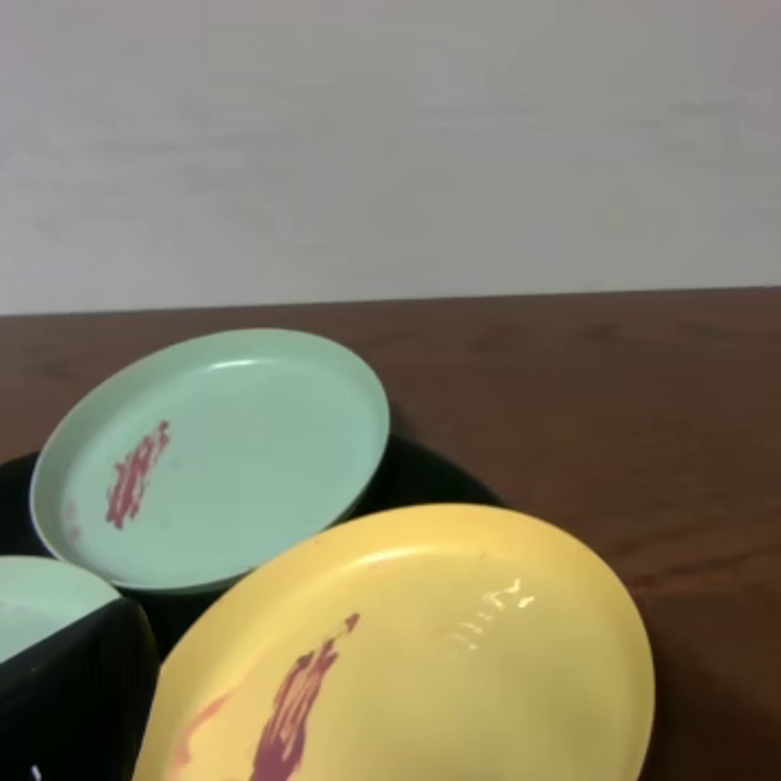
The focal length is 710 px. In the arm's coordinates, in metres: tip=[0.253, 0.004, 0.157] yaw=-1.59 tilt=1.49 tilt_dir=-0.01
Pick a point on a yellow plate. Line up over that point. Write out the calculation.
Yellow plate: pixel (426, 651)
Spot straight below the gripper: below the picture
Gap right in the picture: about -0.026 m
Gap up in the picture: about 0.123 m
Picture right, in the arm's axes = (cos(yaw), sin(yaw)) = (cos(-1.59), sin(-1.59)) = (-0.019, -1.000)
Picture up, in the arm's axes = (-sin(yaw), cos(yaw)) = (1.000, -0.019)
Move = gap right * picture right + gap up * picture up = -0.026 * (-0.019, -1.000) + 0.123 * (1.000, -0.019) = (0.123, 0.024) m
Target = tip + move = (0.253, 0.004) + (0.123, 0.024) = (0.376, 0.028) m
Distance to move = sqrt(0.123^2 + 0.024^2) = 0.125 m
Lined up before the move (within 0.02 m)? 0.125 >= 0.02, so no
